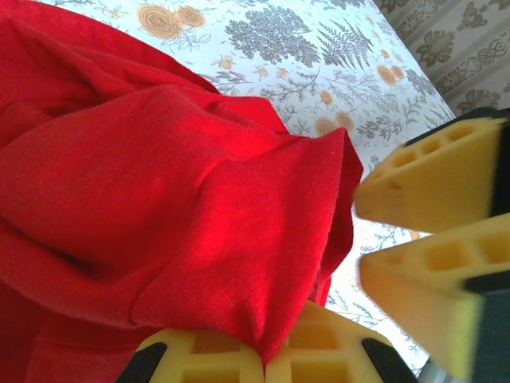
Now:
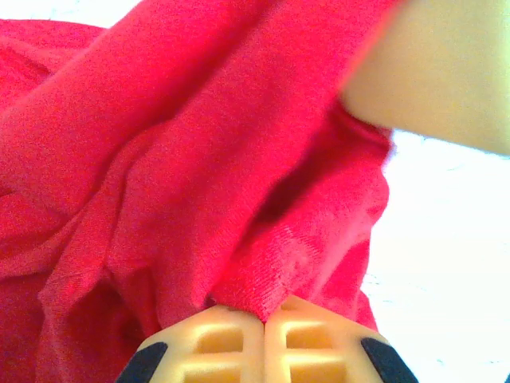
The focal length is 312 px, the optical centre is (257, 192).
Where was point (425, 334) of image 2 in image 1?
hidden
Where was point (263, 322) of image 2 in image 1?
moved
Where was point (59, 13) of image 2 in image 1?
[66, 0]
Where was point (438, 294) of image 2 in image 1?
[375, 314]
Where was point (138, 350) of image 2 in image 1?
on the gripper
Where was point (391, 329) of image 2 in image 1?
hidden
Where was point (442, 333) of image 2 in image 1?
hidden
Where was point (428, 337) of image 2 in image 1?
hidden
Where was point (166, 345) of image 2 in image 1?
on the gripper
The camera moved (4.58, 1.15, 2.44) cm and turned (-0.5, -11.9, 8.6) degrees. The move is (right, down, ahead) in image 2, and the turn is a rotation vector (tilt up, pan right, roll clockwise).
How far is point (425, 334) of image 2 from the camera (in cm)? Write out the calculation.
Same point in image 1: hidden, so can't triangulate
Estimated depth ~ 22.6 cm
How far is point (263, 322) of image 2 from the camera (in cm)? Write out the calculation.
Same point in image 1: it moved, so can't triangulate
Estimated depth ~ 7.2 cm
